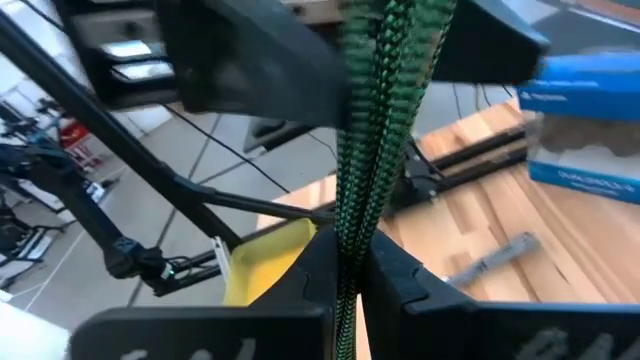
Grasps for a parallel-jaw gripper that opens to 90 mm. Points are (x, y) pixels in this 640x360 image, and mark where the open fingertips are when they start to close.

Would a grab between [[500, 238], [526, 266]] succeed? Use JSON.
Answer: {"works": true}

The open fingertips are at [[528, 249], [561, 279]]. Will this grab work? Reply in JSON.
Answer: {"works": false, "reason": "finger_hits_object"}

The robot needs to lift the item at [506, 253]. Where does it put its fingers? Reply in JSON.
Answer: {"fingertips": [[489, 247], [514, 269]]}

